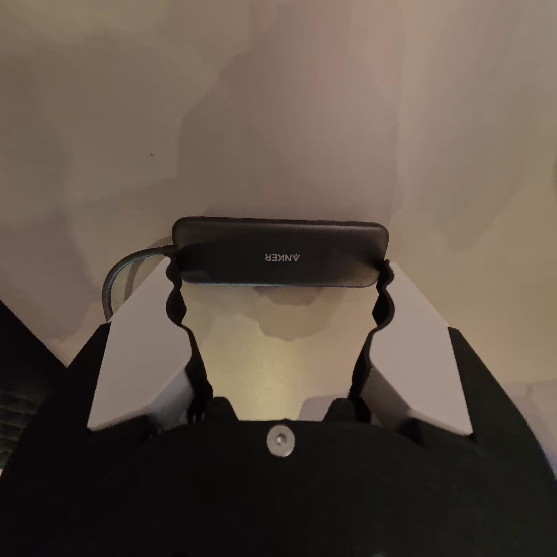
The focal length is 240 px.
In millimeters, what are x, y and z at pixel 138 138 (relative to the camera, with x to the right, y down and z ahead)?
(-80, -80, 136)

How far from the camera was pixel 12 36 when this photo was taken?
12.0cm

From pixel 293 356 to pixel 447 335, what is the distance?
0.121 m

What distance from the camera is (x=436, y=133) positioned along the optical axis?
0.135 metres

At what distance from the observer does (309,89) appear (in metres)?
0.128

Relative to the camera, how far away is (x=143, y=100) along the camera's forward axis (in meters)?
0.130

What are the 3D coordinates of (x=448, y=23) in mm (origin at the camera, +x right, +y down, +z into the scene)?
(86, -129, 119)

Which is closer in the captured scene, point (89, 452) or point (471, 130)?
point (89, 452)

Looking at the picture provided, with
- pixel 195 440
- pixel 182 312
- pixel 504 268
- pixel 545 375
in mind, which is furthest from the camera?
pixel 545 375

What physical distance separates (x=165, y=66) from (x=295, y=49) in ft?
0.225

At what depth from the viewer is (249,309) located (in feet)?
0.561

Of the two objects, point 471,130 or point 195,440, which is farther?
point 471,130

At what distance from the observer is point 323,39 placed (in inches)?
4.78

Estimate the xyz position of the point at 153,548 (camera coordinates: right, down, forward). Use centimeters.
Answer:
(-2.0, 4.2, 3.7)

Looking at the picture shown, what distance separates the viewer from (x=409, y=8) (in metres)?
0.117

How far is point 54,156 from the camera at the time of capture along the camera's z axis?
0.454 feet

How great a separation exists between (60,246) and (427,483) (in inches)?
8.34

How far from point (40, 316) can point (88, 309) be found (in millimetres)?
36

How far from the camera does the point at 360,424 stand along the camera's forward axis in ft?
0.172

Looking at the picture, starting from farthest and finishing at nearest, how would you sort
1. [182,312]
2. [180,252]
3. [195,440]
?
[180,252] > [182,312] > [195,440]

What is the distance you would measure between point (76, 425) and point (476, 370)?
106mm

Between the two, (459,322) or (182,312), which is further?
(459,322)

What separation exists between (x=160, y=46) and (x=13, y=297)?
0.188 meters
